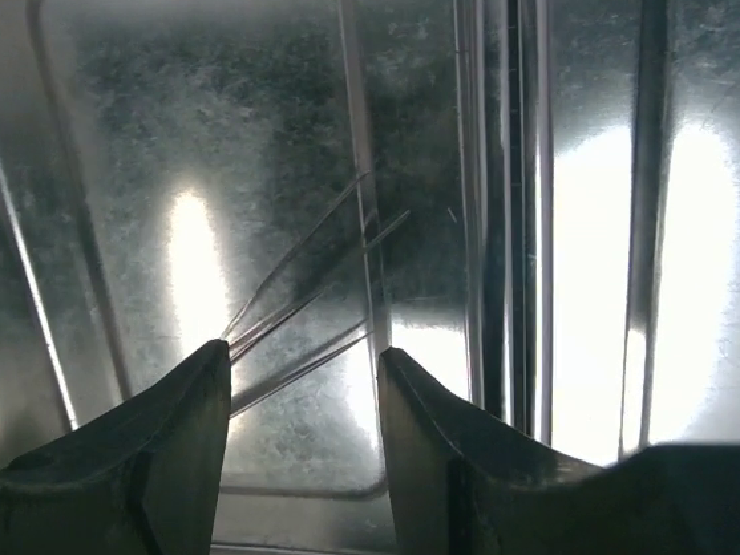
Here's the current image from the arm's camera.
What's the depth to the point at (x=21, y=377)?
Approximately 0.180 m.
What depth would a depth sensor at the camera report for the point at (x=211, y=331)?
Approximately 0.186 m.
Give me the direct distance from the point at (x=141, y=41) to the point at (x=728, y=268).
Approximately 0.171 m.
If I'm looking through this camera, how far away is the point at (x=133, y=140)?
Approximately 0.167 m.
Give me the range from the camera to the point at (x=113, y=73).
Approximately 0.161 m.
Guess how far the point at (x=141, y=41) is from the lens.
Approximately 0.157 m.
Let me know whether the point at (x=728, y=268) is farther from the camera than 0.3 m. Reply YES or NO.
NO.
